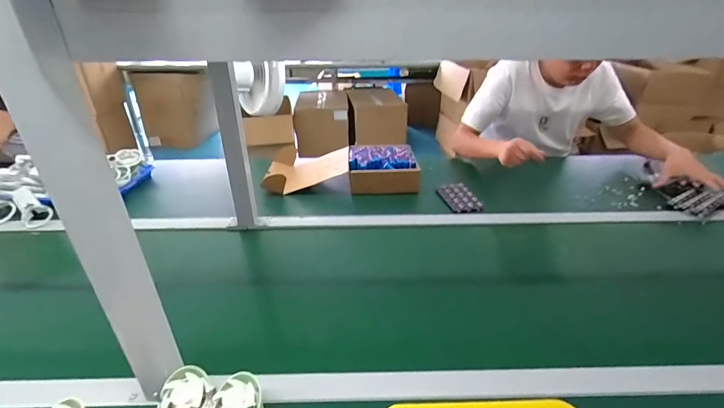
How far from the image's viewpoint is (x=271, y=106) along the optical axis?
1479 millimetres

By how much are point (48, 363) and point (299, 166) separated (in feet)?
2.501

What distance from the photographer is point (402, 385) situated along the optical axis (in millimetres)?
524

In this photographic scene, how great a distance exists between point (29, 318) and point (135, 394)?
498 mm

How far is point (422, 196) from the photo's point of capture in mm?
1032

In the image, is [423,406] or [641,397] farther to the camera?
[641,397]

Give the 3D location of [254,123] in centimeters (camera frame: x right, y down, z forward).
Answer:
(-72.3, -54.2, 247.9)

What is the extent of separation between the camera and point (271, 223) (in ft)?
2.887

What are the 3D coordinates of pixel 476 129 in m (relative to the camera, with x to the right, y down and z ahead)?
(0.376, -0.243, 1.204)

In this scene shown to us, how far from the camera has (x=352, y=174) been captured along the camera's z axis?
98.6 cm

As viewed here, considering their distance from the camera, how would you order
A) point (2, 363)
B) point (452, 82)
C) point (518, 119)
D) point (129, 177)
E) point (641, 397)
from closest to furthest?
1. point (641, 397)
2. point (2, 363)
3. point (129, 177)
4. point (518, 119)
5. point (452, 82)

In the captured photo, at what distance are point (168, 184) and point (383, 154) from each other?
640 millimetres

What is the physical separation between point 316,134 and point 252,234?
2116mm

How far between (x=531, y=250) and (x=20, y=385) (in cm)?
129.4

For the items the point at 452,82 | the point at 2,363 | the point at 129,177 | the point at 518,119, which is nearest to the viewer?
the point at 2,363

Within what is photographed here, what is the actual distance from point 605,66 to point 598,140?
171.3 cm

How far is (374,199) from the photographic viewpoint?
1.021 metres

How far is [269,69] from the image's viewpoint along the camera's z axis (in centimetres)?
141.2

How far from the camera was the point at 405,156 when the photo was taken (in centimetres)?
106.7

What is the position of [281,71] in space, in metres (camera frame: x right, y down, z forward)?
(-0.311, -0.508, 1.411)

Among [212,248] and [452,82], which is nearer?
[212,248]

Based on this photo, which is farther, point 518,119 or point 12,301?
point 518,119

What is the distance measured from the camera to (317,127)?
2.862 m
